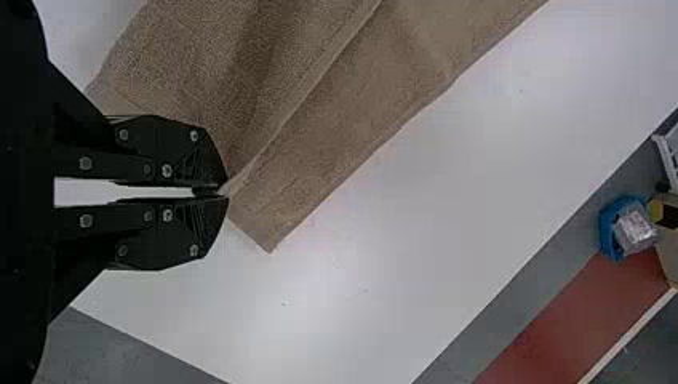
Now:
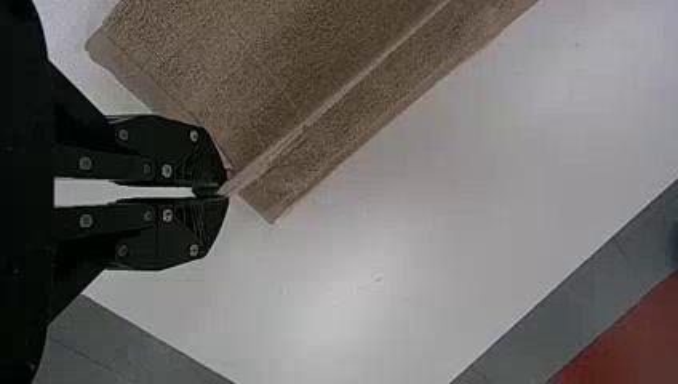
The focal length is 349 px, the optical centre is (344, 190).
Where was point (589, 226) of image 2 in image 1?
[527, 237]
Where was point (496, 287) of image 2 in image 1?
[456, 291]
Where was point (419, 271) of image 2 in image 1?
[394, 282]
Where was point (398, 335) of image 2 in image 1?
[377, 337]
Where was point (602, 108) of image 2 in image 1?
[536, 142]
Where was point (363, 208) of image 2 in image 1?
[348, 233]
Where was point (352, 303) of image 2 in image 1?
[338, 313]
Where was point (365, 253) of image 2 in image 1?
[349, 270]
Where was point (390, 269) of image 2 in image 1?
[370, 282]
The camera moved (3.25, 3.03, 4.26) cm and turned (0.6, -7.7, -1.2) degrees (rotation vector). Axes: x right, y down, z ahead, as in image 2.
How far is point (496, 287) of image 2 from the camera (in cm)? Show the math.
Same point in image 1: (456, 291)
Lens distortion: small
Without the rotation = (456, 291) rotated by (-0.6, 7.7, 1.2) degrees = (509, 304)
Parallax in y = 304 - 287 = 17 px
Pixels from centre = 304 - 190 = 114 px
Depth = (focal length * move down - pixels from centre * move ahead) / parallax = (349 * 3.03 - 114 * 4.26) / 17 = (1057.47 - 485.64) / 17 = 571.83 / 17 = 33.6 cm
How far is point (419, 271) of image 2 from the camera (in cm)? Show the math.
Same point in image 1: (394, 282)
Lens distortion: small
Without the rotation = (394, 282) rotated by (-0.6, 7.7, 1.2) degrees = (441, 290)
Parallax in x = 441 - 419 = 22 px
Pixels from centre = 441 - 344 = 97 px
Depth = (focal length * move right - pixels from centre * move ahead) / parallax = (349 * 3.25 - 97 * 4.26) / 22 = (1134.25 - 413.22) / 22 = 721.03 / 22 = 32.8 cm
